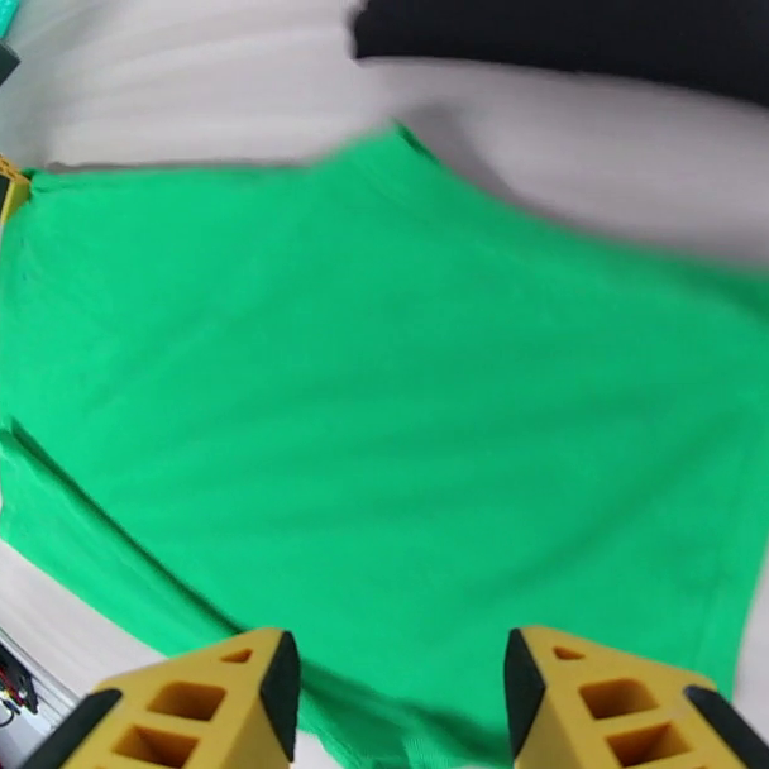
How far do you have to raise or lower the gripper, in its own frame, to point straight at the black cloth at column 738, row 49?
Up 14.1 cm
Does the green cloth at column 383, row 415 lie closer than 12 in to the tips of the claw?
Yes
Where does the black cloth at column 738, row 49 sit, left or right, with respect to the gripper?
Right
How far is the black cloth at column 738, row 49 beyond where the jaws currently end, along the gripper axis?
Roughly 13.4 cm
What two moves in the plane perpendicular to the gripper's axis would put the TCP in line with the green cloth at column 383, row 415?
Left 1.2 cm and down 2.8 cm
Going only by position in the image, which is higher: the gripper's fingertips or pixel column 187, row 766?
The gripper's fingertips
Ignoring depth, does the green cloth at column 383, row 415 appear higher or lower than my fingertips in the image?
Higher
